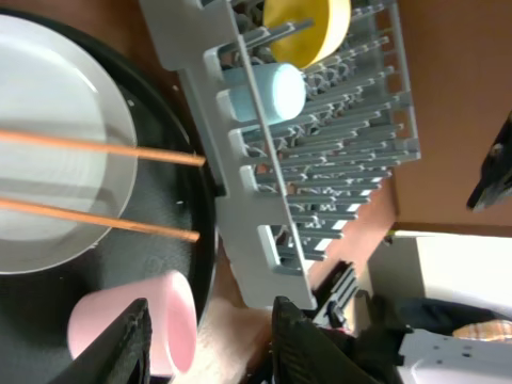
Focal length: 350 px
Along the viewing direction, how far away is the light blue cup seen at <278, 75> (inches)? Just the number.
13.5
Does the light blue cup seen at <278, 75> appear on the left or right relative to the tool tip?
right
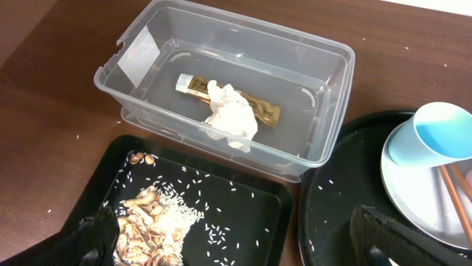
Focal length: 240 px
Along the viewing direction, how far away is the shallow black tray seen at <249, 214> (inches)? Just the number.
13.3
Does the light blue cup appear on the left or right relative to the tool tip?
right
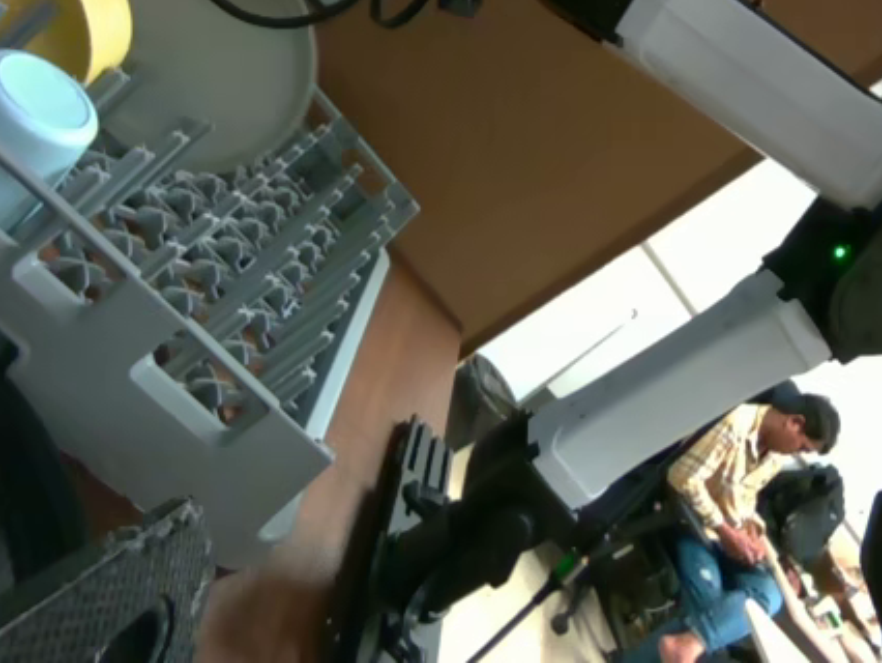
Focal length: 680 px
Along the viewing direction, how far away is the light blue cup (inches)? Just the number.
12.8
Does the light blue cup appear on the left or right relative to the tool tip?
left
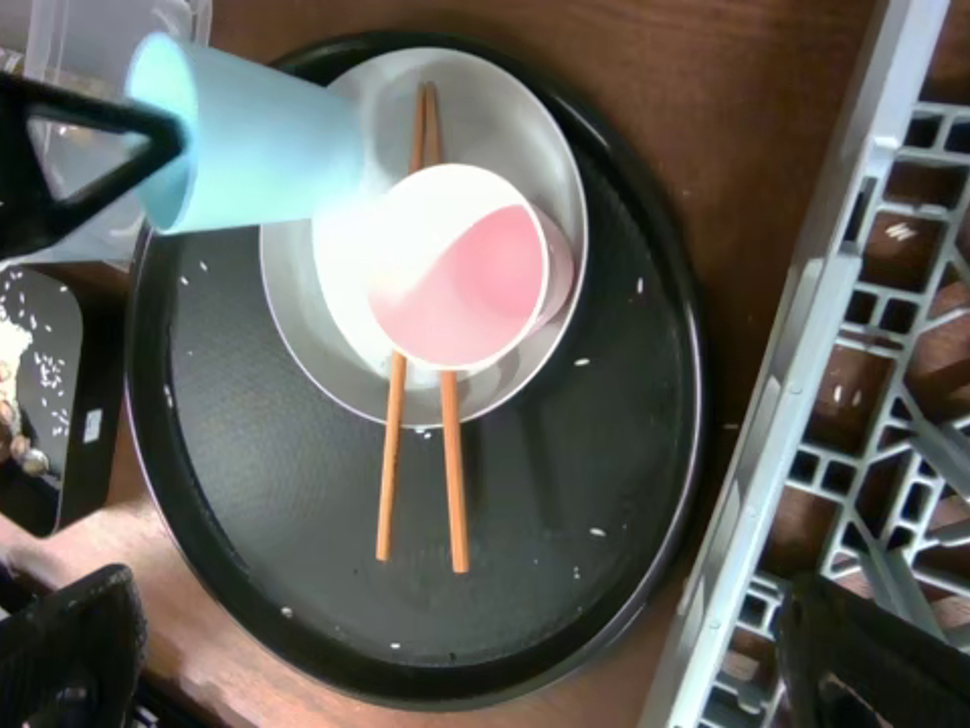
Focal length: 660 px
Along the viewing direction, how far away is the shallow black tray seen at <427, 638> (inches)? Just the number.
14.6
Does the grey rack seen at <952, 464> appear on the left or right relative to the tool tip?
right
